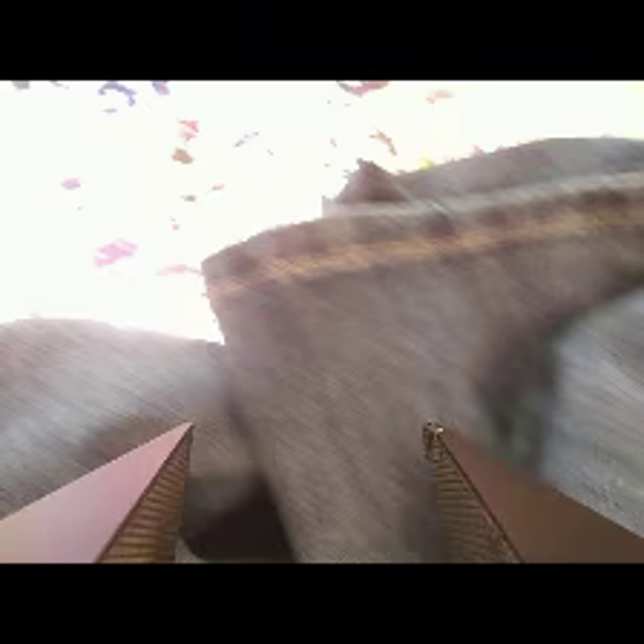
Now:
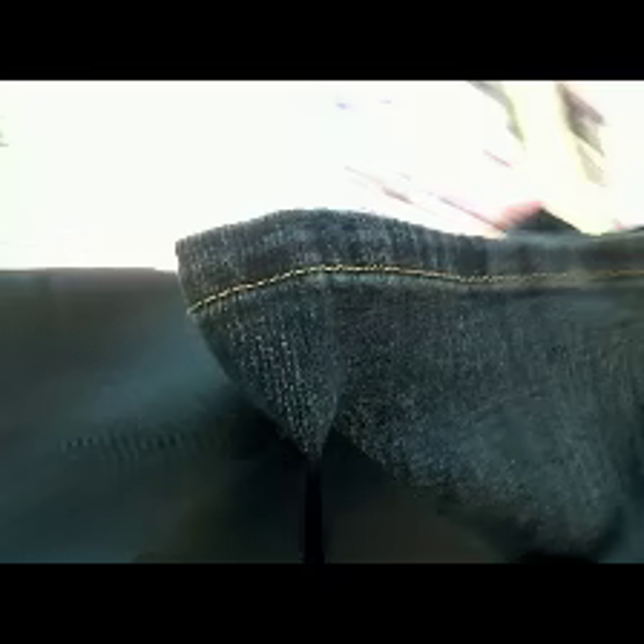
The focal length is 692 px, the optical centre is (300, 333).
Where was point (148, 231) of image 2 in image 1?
out of view
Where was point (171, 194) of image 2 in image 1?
out of view
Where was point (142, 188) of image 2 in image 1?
out of view
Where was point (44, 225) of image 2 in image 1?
out of view
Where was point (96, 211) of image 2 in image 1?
out of view
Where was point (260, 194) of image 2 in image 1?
out of view
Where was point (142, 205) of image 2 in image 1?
out of view
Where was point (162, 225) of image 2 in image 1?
out of view
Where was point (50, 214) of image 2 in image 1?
out of view
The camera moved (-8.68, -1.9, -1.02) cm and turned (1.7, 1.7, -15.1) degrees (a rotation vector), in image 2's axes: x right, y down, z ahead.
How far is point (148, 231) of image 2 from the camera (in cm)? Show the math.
In image 1: out of view, so can't triangulate
Depth by eye ≈ 24.3 cm
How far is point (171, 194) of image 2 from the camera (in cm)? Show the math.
In image 1: out of view, so can't triangulate
Depth by eye ≈ 24.7 cm
